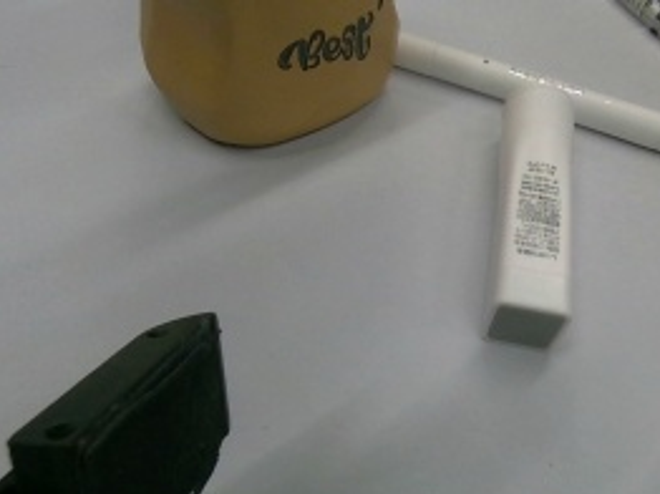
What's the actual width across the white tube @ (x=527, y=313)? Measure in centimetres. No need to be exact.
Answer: 2
